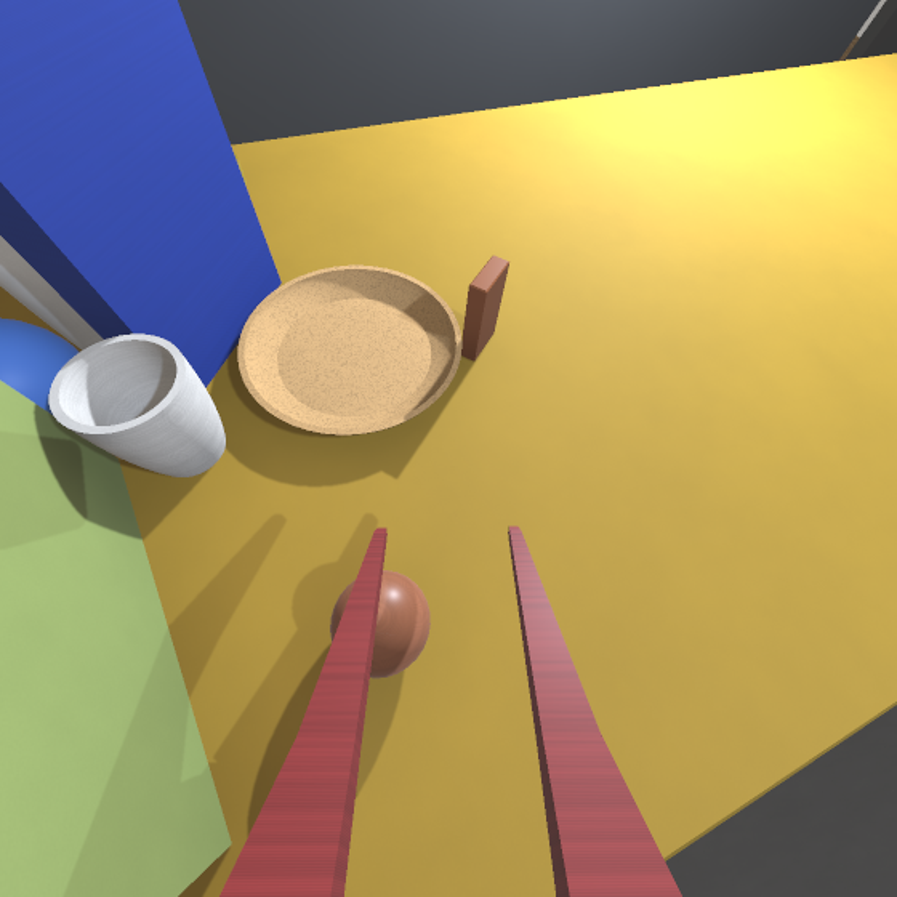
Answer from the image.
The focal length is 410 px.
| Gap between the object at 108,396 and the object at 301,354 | 2 cm |
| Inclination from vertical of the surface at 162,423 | 1 degree |
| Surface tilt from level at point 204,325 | 90 degrees |
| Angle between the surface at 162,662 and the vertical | 0 degrees |
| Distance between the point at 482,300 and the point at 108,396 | 20 cm |
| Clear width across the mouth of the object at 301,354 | 13 cm |
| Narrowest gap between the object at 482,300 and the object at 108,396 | 15 cm |
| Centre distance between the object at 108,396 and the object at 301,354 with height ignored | 11 cm |
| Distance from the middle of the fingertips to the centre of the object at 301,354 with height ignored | 15 cm |
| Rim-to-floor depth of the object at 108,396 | 6 cm |
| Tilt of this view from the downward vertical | 28 degrees |
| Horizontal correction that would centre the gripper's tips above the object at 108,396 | 16 cm |
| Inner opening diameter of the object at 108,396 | 5 cm |
